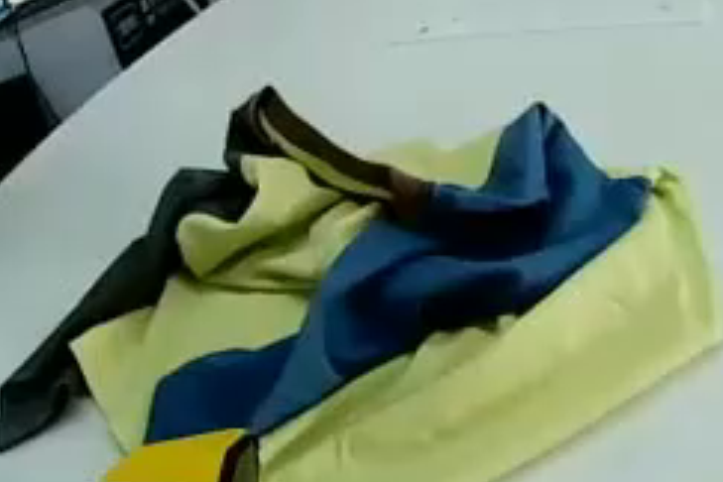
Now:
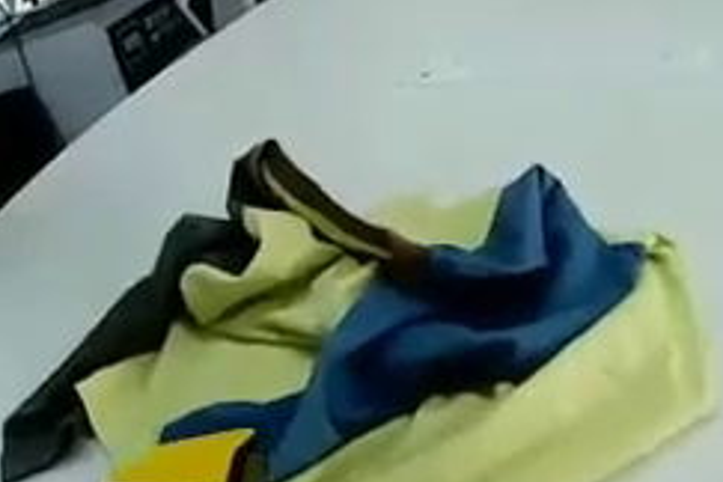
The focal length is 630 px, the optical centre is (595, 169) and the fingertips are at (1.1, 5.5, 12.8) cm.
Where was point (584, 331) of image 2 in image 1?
[589, 260]
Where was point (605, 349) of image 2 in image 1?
[611, 277]
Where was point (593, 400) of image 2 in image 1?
[599, 329]
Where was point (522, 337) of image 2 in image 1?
[525, 267]
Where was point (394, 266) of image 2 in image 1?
[395, 205]
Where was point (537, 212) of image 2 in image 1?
[538, 149]
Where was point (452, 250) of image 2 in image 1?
[454, 187]
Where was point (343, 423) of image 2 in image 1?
[343, 363]
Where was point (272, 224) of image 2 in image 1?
[269, 171]
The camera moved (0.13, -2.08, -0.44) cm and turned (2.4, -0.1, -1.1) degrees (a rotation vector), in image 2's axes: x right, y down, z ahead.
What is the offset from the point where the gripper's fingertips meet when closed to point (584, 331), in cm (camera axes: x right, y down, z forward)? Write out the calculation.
In image 1: (589, 260)
Lens distortion: too large to triangulate
Estimated depth ≈ 26.9 cm
Right of the camera ≈ -0.5 cm
Down from the camera ≈ 7.1 cm
Offset = (right, down, depth) - fingertips = (-0.5, 7.1, 26.9) - (1.1, 5.5, 12.8) = (-1.6, 1.6, 14.1) cm
Would closing now pinch that exact spot? no
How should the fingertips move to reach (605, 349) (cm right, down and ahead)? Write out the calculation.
In image 1: (611, 277)
Lens distortion: too large to triangulate
Estimated depth ≈ 26.1 cm
Right of the camera ≈ 0.4 cm
Down from the camera ≈ 7.7 cm
Offset = (right, down, depth) - fingertips = (0.4, 7.7, 26.1) - (1.1, 5.5, 12.8) = (-0.7, 2.2, 13.3) cm
Would closing now pinch that exact spot? no
